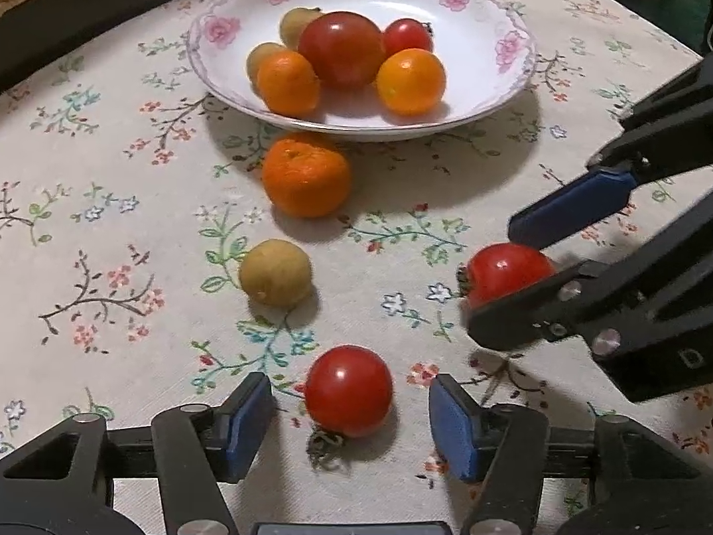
To set a cup down right next to the cream floral cloth near (49, 267), which side of the image should it go on, left or right?

left

If objects were handed over in order from the top of the image to the bottom, which of the small red cherry tomato near (347, 384) or the large red tomato near (340, 46) would be handed over first?

the large red tomato

If x were measured rightward from the left edge, which of the cream floral cloth near (49, 267) and the image centre would have the higher x, the object or the centre?

the centre

